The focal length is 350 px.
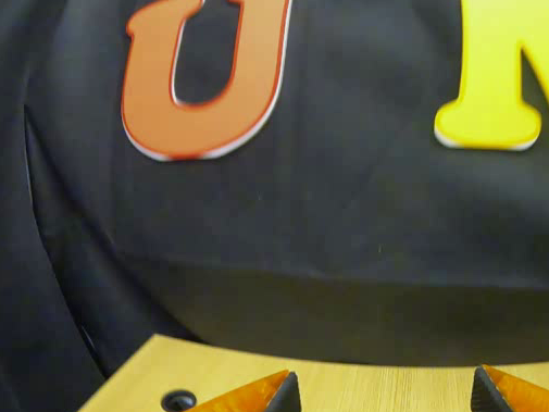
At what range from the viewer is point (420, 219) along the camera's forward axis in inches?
13.59

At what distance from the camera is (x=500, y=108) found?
0.288 metres

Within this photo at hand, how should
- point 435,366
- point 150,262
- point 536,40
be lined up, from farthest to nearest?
1. point 150,262
2. point 435,366
3. point 536,40

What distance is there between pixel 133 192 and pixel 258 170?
0.198m

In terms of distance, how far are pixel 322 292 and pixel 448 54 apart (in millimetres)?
344

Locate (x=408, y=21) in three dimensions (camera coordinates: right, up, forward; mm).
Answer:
(120, 226, 301)

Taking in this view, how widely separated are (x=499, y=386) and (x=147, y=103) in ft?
1.586

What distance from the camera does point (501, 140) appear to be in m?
0.294

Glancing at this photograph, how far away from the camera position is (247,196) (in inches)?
15.90

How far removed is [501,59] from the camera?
0.275 metres

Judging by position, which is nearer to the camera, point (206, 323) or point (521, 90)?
point (521, 90)

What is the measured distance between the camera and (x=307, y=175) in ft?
1.220

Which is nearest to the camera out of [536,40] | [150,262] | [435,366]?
[536,40]

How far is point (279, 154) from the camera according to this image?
37.7 centimetres

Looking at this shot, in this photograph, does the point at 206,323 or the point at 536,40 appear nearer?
the point at 536,40

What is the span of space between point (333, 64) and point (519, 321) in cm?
41.3

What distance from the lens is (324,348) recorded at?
1.451 ft

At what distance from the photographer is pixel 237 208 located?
1.353 feet

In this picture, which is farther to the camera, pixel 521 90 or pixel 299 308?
pixel 299 308

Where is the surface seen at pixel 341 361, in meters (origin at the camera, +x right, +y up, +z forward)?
(0.082, -0.249, 0.441)

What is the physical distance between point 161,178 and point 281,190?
16.8cm

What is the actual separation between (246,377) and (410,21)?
536mm

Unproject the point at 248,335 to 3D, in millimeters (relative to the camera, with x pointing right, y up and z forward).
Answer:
(-49, -210, 481)
